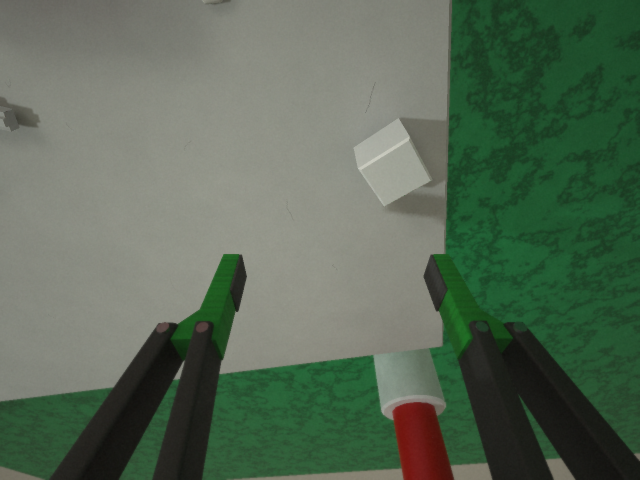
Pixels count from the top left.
[request] Quick one: depth of the block located at 391,163? Tell me briefly.
[reply] The distance between the lens and the block located at 391,163 is 6.6 inches.
[request] Answer this for the image: the spot at 32,229 closer to the camera than the spot at 329,151? Reply YES or NO.
[reply] NO
[request] Estimate how far from the lens the spot at 570,277 is. Tell me briefly.
[reply] The distance between the lens and the spot at 570,277 is 55.0 inches.
[request] From this vantage point, how far off is the spot at 281,208? Tell me briefly.
[reply] The distance from the camera to the spot at 281,208 is 8.9 inches.
